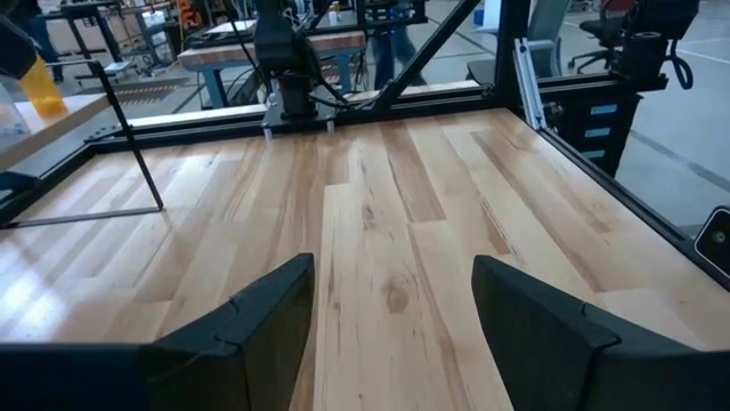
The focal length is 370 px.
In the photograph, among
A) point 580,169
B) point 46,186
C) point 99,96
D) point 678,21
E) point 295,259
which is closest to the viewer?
point 295,259

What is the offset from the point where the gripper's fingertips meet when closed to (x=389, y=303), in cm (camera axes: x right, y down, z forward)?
(0.8, 5.8, 19.1)

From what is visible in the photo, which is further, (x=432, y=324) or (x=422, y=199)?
(x=422, y=199)

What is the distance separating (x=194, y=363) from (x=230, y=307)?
0.092 feet

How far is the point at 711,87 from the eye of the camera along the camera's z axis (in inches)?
107.57

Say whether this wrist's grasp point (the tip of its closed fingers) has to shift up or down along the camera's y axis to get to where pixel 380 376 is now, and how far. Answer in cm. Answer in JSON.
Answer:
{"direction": "down", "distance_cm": 9.4}

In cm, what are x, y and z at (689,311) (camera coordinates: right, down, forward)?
(23.4, 7.4, 26.6)

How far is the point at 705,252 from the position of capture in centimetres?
29.4

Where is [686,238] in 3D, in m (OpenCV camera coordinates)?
(0.285, 0.026, 0.326)

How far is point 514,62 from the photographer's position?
0.594m

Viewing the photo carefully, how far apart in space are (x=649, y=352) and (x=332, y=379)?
22.4 cm

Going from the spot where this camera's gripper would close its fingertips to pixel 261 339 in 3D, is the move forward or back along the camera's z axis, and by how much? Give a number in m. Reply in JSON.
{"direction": "back", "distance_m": 0.045}

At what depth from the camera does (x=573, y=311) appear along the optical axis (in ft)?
0.233

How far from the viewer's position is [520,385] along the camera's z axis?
0.081 meters

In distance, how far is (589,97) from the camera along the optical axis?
632 mm

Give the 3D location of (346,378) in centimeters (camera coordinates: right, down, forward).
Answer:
(-1.4, 11.5, 24.9)

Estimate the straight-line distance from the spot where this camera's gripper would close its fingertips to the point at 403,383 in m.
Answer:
0.165

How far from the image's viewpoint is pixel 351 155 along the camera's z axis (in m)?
0.539

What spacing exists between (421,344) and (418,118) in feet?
1.501

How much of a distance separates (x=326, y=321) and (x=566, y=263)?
0.689ft

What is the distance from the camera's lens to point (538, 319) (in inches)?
2.90

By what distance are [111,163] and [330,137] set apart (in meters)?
0.365

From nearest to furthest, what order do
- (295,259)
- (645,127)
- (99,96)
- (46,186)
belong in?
(295,259) → (99,96) → (46,186) → (645,127)

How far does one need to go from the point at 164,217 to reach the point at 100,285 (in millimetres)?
114

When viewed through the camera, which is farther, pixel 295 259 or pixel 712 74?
pixel 712 74

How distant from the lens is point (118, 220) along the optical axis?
448 mm

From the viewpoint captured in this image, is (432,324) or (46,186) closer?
(432,324)
